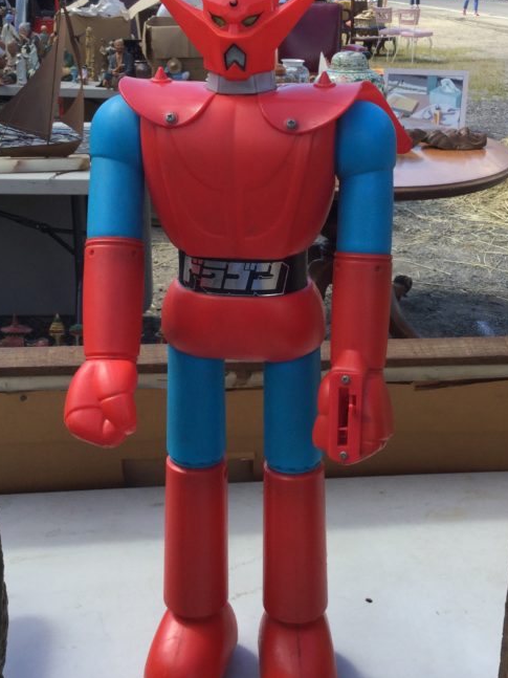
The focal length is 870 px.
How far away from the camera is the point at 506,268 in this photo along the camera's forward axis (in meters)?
4.69

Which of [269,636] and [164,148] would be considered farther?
[269,636]

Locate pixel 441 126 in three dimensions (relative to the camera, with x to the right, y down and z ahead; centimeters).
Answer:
(83, -94, 378)

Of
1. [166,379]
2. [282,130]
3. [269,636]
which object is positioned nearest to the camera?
[282,130]

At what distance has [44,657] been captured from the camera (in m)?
1.84

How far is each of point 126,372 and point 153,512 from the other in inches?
34.5

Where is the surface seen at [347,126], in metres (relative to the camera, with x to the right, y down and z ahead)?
(0.16, -0.36, 1.46)

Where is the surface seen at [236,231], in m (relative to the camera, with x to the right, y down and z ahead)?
(-0.03, -0.19, 1.49)

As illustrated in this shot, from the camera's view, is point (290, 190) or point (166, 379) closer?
point (290, 190)

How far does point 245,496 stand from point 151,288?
188 cm

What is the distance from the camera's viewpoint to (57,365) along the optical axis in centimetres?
214

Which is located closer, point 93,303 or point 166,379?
point 93,303

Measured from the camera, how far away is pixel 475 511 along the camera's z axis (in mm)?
2270

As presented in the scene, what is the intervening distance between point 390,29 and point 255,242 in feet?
37.3

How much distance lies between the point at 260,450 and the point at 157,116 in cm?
113

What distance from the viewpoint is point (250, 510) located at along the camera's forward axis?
230 cm

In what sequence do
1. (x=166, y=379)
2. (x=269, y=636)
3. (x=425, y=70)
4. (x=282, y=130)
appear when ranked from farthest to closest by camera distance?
(x=425, y=70)
(x=166, y=379)
(x=269, y=636)
(x=282, y=130)

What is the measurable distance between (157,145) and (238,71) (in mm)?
184

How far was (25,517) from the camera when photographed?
88.3 inches

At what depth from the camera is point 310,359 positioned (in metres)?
1.63

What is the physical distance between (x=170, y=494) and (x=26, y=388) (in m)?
0.63

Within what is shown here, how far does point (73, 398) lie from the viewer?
4.81ft

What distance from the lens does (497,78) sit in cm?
1041
